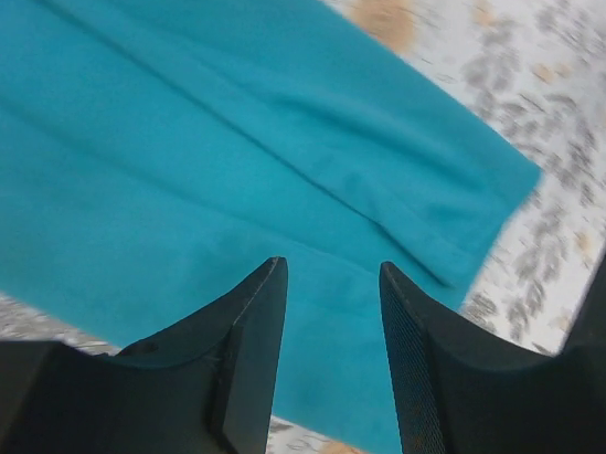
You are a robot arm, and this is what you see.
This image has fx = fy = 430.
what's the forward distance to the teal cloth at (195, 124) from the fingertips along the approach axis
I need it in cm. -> 12.0 centimetres
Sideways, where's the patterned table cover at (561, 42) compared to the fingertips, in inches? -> 6.8 inches to the right
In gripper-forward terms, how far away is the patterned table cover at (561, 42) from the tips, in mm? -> 231 millimetres
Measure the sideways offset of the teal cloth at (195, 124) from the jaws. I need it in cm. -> 7.9 centimetres to the left
